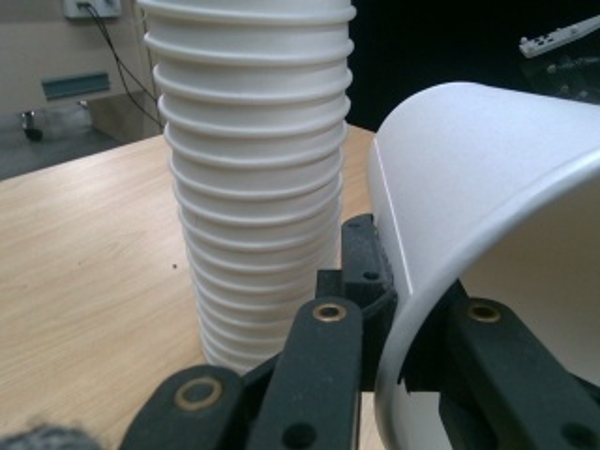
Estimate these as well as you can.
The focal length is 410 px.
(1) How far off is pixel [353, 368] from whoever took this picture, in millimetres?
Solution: Approximately 60 mm.
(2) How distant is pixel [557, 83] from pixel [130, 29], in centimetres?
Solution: Approximately 152.7 cm.
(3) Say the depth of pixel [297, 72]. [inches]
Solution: Approximately 6.2 in.
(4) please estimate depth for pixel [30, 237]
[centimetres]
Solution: Approximately 38.4 cm.
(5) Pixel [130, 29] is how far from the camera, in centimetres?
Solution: Approximately 147.8 cm.
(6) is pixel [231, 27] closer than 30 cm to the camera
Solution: Yes.
